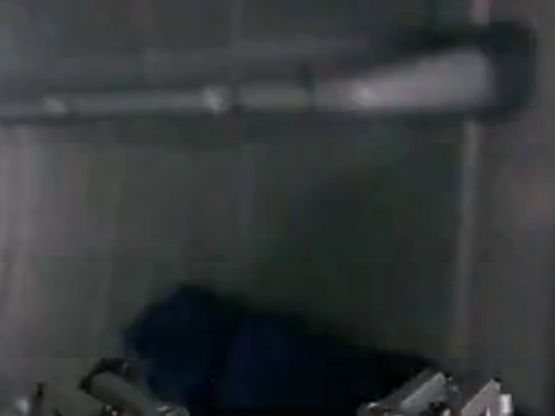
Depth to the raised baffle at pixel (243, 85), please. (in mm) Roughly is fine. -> approximately 258 mm
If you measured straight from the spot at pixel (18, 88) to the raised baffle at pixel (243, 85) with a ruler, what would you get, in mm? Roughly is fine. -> approximately 136 mm
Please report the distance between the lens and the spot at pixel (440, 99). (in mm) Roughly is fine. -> approximately 244 mm
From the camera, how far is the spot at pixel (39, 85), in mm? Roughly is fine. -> approximately 274 mm
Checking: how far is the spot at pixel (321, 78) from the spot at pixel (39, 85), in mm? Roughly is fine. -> approximately 162 mm
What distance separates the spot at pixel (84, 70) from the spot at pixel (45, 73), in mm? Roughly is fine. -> approximately 25 mm
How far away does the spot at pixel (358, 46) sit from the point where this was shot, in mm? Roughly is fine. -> approximately 246 mm
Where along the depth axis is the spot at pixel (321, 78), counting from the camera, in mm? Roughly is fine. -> approximately 250 mm
